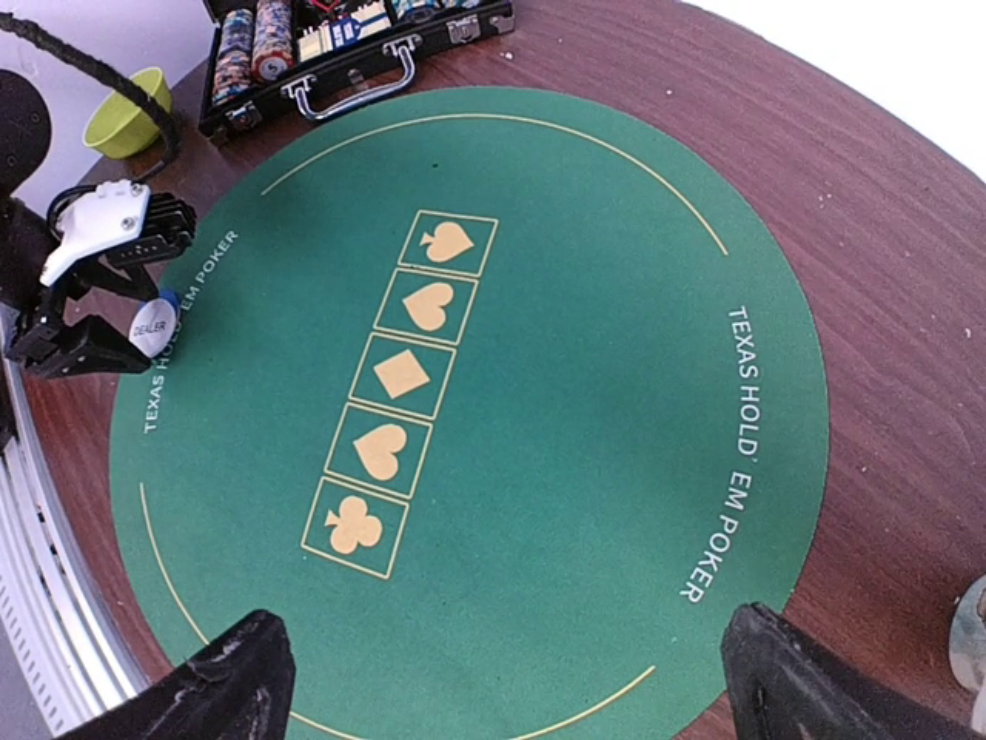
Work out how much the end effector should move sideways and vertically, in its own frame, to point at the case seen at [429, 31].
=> 2.5 in to the left, 7.8 in up.
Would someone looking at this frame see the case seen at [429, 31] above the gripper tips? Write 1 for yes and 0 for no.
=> 1.
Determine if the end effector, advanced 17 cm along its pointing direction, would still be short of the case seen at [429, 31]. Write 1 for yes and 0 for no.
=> 1
